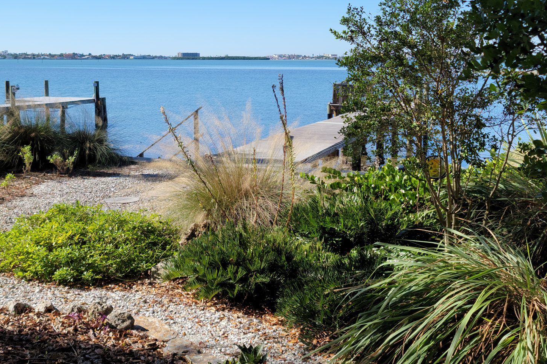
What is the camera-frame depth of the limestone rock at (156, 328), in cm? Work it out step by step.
Edges: (134, 320), (177, 336)
Real span parallel to the image plane ≈ 26.5 cm
Apparent span = √((177 − 134)² + (336 − 320)²) = 46 px
Focal length ≈ 590 px
Depth = focal length × real span ÷ apparent span = 590 × 26.5 ÷ 46 = 339.9 cm
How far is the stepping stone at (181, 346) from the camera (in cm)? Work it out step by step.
Edges: (163, 348), (199, 352)
Real span parallel to the image plane ≈ 19.1 cm
Apparent span = √((199 − 163)² + (352 − 348)²) = 36 px
Depth = focal length × real span ÷ apparent span = 590 × 19.1 ÷ 36 = 313.0 cm
